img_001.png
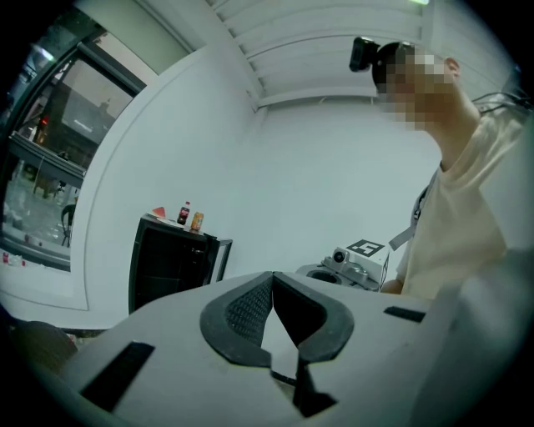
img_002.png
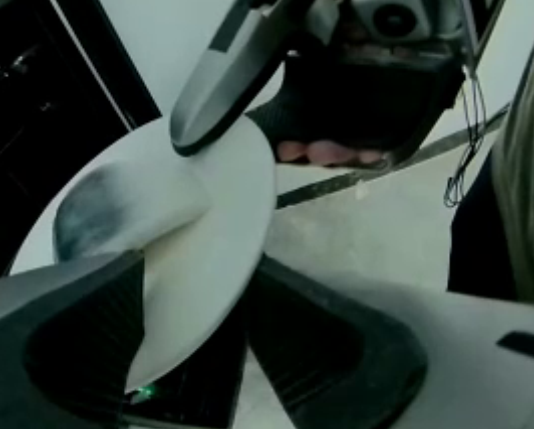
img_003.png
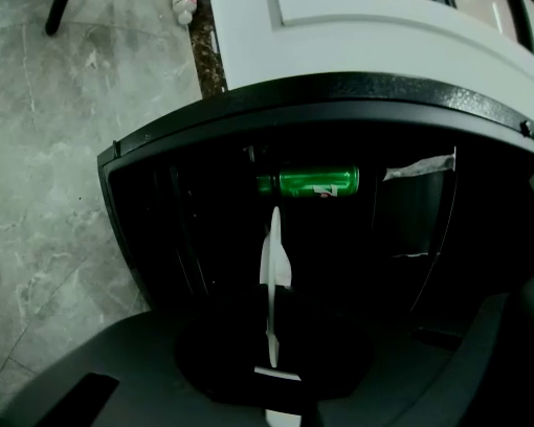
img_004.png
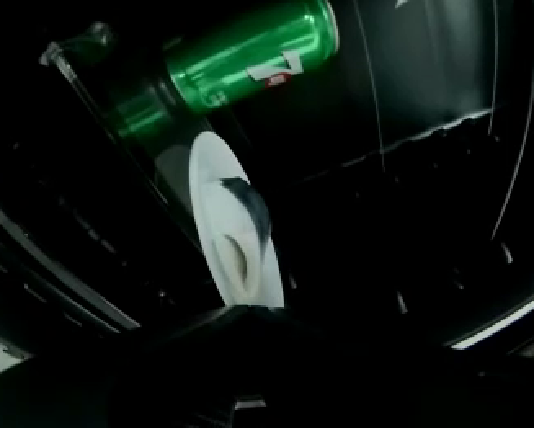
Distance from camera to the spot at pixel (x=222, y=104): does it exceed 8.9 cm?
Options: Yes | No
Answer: Yes
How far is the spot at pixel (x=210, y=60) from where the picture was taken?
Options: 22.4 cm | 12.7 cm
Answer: 12.7 cm
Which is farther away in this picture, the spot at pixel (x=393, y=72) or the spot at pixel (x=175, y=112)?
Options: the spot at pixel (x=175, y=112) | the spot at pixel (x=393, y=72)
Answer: the spot at pixel (x=393, y=72)
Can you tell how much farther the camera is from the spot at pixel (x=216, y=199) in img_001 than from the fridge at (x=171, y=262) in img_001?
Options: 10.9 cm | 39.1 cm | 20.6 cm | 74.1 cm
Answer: 39.1 cm
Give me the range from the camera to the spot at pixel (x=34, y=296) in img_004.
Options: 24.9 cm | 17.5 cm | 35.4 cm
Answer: 17.5 cm
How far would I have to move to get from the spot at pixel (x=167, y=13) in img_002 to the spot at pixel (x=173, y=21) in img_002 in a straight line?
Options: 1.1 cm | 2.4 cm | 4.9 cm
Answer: 2.4 cm
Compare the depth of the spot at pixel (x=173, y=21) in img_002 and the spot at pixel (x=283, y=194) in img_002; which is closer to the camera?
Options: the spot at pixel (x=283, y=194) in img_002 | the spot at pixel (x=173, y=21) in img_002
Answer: the spot at pixel (x=173, y=21) in img_002
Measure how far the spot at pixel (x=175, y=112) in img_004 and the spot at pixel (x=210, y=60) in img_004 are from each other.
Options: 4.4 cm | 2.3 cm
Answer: 4.4 cm
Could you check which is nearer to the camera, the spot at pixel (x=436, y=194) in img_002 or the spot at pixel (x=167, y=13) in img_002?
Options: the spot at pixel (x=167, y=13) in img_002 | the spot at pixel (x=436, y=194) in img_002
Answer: the spot at pixel (x=167, y=13) in img_002
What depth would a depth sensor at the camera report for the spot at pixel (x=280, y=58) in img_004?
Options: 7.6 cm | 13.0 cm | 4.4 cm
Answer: 13.0 cm
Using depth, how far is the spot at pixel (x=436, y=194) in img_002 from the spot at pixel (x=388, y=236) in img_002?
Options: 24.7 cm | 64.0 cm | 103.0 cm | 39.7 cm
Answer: 24.7 cm
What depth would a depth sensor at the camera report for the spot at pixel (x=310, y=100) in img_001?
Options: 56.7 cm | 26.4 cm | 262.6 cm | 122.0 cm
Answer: 122.0 cm
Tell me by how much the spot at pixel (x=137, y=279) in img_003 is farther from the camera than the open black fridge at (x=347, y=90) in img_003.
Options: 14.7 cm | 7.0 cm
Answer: 14.7 cm
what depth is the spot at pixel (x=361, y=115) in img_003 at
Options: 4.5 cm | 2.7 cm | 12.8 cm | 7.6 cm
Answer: 7.6 cm
